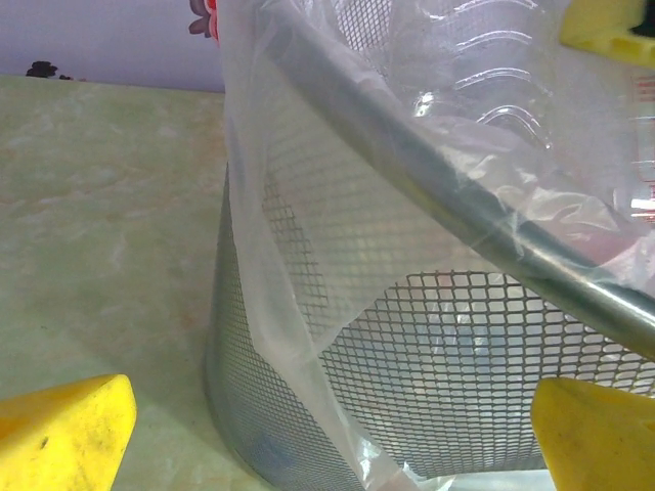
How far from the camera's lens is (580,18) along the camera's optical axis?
0.491ft

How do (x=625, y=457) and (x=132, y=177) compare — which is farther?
(x=132, y=177)

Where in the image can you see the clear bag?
[277,297]

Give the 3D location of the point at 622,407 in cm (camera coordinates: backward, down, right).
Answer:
(-7.3, 3.0, 5.4)

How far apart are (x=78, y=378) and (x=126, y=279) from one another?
3.37 inches

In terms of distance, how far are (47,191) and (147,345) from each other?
177mm

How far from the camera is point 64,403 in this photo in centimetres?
7.5

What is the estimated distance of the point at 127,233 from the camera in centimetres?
35.9

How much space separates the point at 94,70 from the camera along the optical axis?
1.581 ft

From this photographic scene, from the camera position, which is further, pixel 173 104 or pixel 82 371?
pixel 173 104

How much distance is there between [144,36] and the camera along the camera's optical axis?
47.3 cm

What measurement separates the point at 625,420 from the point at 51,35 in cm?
57.6

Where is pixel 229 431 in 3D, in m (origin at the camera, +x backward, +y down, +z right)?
(-0.267, 0.124, -0.065)

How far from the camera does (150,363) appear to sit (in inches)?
11.76

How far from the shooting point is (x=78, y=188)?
371 mm

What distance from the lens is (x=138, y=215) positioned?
0.376 meters

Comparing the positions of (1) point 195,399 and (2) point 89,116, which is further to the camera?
(2) point 89,116

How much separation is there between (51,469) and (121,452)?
23 millimetres
